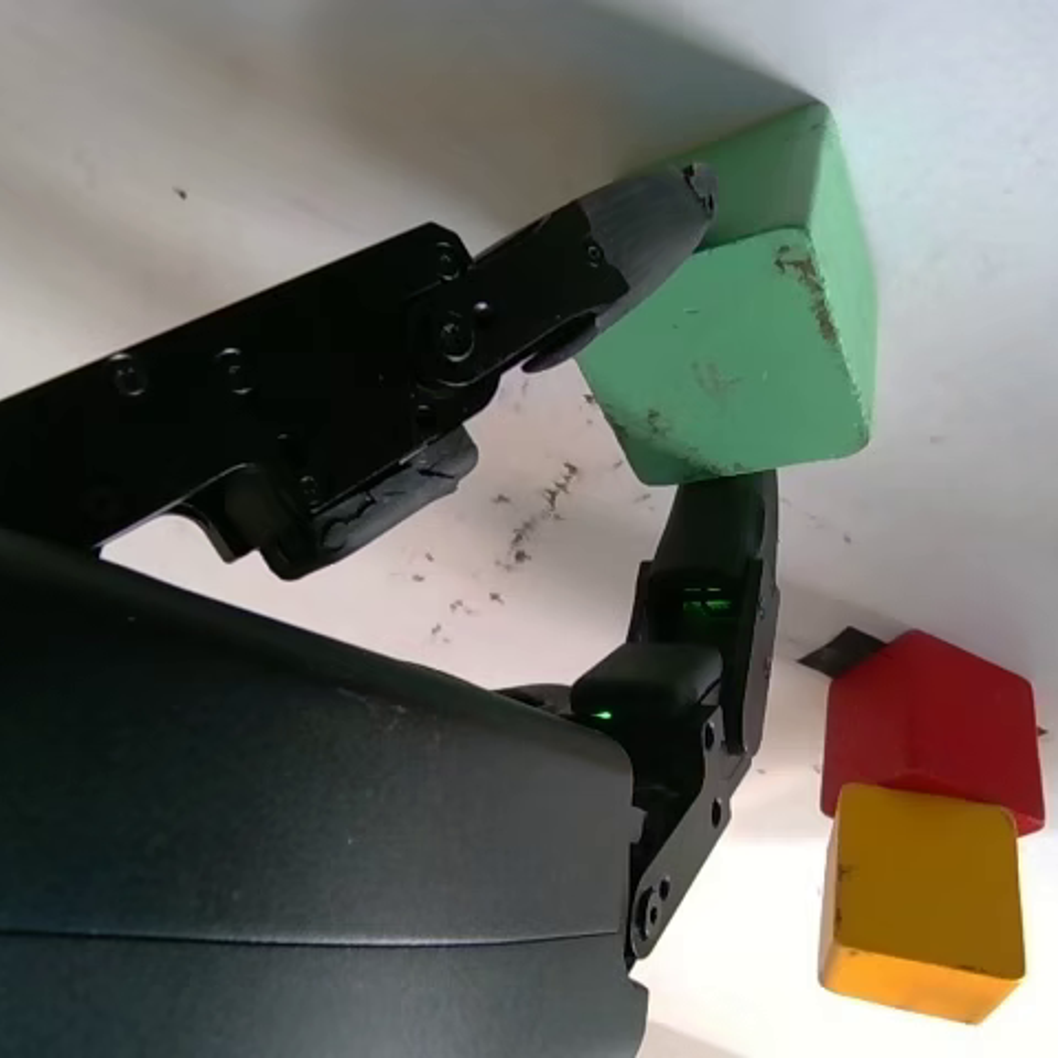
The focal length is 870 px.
Query: If the yellow block at pixel <922, 915> were nudged toward the picture's centre line, which way would it travel, right or left?
Result: Left
Query: Does moving the green block at pixel <794, 292> to the image centre require increasing its x-coordinate?
Result: No
Query: Suppose the image is rotated 180 degrees. Which of the green block at pixel <794, 292> or the yellow block at pixel <922, 915> would end up nearer the bottom edge?
Result: The green block
Query: Suppose a radar at the camera lens pinged once. Would the echo off the green block at pixel <794, 292> arrive after the echo off the yellow block at pixel <922, 915>?
Result: No
Query: If the green block at pixel <794, 292> gets picked up only if it is not farther from the camera than the red block at pixel <926, 717>, does the green block at pixel <794, 292> get picked up?
Result: Yes
